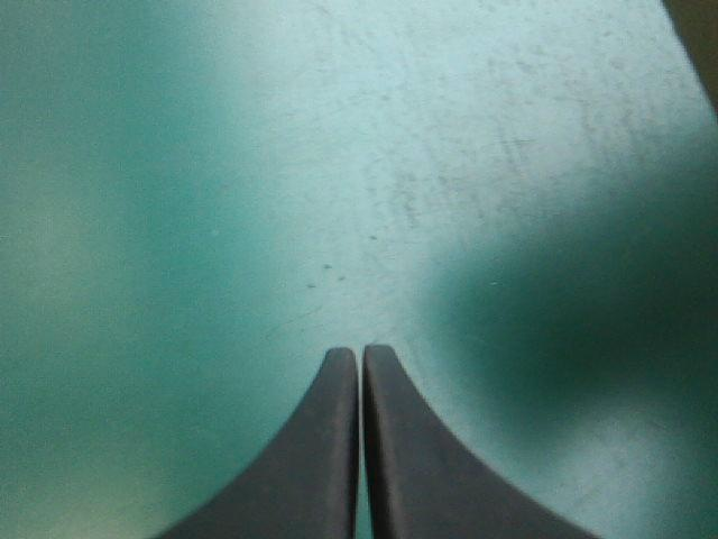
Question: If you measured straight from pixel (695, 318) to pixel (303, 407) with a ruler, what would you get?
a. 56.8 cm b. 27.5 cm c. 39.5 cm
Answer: b

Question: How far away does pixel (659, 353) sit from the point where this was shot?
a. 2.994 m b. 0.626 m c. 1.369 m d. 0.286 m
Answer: d

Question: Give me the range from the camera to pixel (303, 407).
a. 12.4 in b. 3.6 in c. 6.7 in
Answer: b

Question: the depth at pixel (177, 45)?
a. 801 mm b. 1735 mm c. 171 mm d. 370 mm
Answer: d

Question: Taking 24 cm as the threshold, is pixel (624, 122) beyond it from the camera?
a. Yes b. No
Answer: a

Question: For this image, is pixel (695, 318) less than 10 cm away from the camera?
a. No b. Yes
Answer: a

